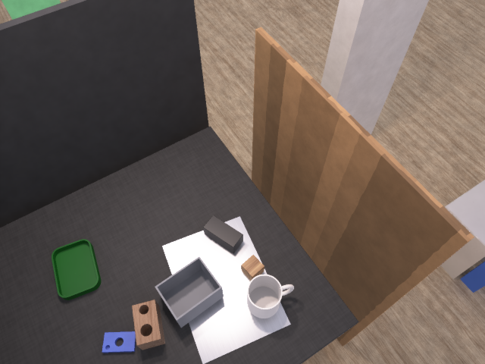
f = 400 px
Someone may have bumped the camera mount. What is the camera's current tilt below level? 58°.
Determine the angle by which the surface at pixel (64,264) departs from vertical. 90°.
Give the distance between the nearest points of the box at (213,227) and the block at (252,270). 5.0 centimeters.
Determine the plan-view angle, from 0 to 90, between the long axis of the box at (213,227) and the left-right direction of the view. 35°.
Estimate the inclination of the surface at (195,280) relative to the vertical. 89°.
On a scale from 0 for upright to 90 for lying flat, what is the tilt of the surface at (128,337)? 90°.
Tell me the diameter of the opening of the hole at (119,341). 2.1 centimeters.
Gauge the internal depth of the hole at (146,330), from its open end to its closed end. 4.6 centimeters.
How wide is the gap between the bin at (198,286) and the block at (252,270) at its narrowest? 7.9 centimeters.
